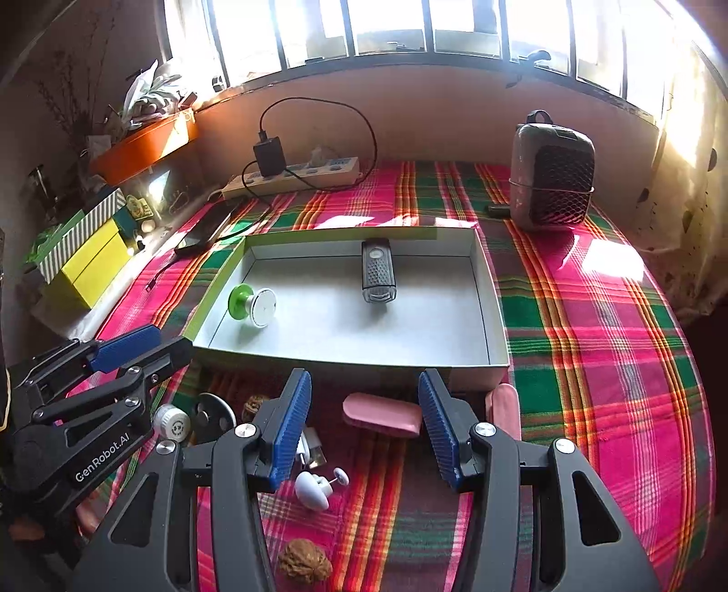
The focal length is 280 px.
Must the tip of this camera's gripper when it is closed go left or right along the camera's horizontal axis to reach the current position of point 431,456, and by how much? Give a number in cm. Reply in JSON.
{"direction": "right", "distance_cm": 4.2}

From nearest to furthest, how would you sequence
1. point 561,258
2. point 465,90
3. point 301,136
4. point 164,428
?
point 164,428, point 561,258, point 465,90, point 301,136

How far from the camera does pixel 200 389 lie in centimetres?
20.1

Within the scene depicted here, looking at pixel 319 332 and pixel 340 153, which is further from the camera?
pixel 340 153

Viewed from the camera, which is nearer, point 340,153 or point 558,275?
point 558,275

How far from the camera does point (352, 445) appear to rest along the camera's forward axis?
6.43 inches

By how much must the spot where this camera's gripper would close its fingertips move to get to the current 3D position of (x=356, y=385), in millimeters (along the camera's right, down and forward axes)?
(-5, 18, 54)

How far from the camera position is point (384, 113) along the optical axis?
16.91 inches

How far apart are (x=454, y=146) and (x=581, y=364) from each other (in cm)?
44.7

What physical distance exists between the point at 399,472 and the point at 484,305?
141mm

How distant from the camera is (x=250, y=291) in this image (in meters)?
0.228

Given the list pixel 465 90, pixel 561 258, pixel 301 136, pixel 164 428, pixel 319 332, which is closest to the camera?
pixel 164 428

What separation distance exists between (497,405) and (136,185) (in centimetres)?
67.7

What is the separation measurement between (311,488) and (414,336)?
0.133m

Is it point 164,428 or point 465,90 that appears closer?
point 164,428

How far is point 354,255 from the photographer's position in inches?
11.20

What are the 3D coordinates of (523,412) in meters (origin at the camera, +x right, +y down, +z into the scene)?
(0.110, 0.073, 0.158)

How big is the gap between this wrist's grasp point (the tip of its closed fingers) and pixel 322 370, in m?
0.052

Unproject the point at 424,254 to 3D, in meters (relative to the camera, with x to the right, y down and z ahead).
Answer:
(0.062, -0.050, 0.272)

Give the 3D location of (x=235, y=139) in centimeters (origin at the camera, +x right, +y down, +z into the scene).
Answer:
(-27.9, -36.7, 49.3)

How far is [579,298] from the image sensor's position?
8.46 inches

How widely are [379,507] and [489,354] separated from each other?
0.130m

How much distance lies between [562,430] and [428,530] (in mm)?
112

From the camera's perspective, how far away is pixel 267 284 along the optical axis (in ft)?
0.901

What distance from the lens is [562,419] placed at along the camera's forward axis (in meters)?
0.147

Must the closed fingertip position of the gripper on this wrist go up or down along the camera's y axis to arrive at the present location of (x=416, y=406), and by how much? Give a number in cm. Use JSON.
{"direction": "down", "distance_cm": 2.4}

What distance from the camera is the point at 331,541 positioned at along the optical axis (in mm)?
120
